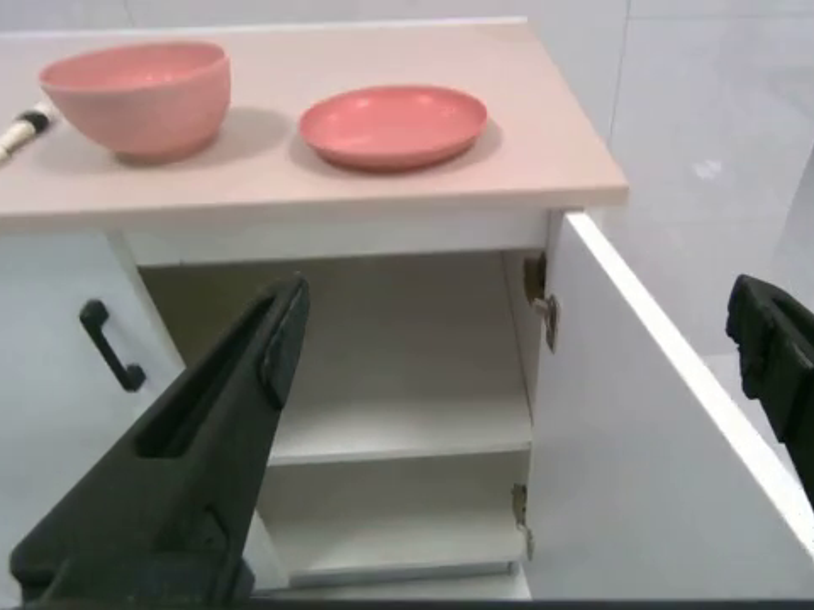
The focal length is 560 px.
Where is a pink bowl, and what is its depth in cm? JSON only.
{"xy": [141, 94], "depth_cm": 41.2}
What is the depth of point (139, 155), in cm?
45.8
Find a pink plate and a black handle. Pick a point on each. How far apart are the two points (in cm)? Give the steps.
Pink plate: pixel (394, 127), depth ≈ 52.2 cm
Black handle: pixel (131, 375), depth ≈ 51.8 cm
Difference in the image plane ≈ 33.9 cm
Depth difference = 52.2 - 51.8 = 0.4 cm
Distance = sqrt(difference in the image plane^2 + depth difference^2) = sqrt(33.9^2 + 0.4^2) = 33.9 cm
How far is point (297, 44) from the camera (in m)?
0.780
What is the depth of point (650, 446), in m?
0.344
